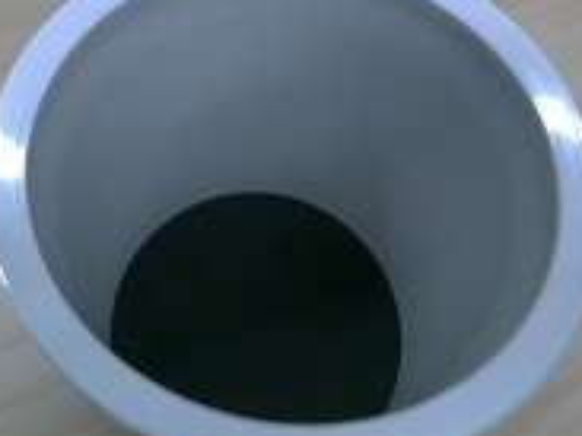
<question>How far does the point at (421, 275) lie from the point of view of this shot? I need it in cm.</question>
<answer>Approx. 15.6 cm.</answer>
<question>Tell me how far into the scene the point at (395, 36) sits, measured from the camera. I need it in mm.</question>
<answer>Approx. 131 mm.</answer>
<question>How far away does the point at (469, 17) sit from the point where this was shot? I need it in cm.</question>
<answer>Approx. 12.3 cm.</answer>
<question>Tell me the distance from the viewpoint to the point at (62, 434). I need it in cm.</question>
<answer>Approx. 16.7 cm.</answer>
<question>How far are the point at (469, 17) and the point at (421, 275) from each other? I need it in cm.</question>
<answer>Approx. 5.9 cm.</answer>
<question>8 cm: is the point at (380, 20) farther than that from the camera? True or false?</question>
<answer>True.</answer>
